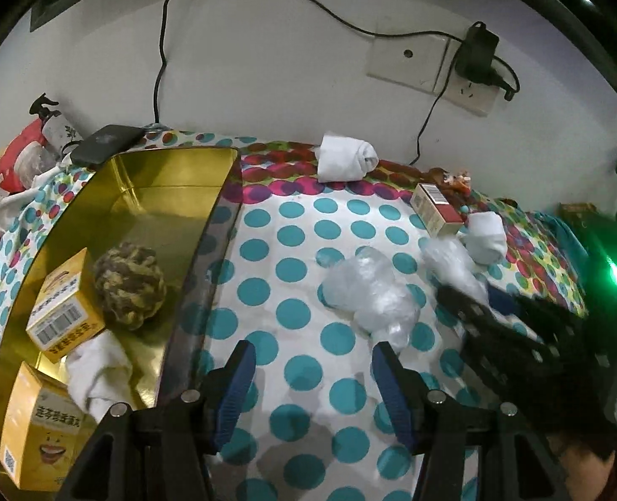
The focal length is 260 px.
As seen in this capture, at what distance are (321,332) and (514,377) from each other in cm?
12.5

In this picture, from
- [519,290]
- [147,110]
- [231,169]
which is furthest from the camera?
[147,110]

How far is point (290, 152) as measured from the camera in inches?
12.56

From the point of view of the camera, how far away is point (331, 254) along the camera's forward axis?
21.6cm

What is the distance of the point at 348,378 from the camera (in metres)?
0.151

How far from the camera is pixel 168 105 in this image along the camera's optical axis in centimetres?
31.1

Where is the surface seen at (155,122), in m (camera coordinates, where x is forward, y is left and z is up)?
(0.334, 0.251, 0.219)

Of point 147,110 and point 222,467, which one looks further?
point 147,110

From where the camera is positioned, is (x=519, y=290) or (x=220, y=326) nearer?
(x=220, y=326)

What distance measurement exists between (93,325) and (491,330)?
0.227 m

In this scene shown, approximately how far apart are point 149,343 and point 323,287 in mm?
132

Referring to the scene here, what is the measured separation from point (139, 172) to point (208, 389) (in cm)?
25.1

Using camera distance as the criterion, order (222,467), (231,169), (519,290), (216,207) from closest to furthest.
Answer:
(222,467) < (216,207) < (231,169) < (519,290)

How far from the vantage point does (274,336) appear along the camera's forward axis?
0.541ft

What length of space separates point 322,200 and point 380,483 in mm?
250

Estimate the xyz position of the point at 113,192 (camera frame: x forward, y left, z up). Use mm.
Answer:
(217, 210, 69)

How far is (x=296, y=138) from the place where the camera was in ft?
1.123

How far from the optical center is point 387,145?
32.8cm

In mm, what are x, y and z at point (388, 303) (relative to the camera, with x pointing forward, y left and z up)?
(153, -50, -32)

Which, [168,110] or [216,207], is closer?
[216,207]

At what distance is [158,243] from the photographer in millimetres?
202

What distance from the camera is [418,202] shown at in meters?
0.262

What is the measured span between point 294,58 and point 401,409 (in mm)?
348
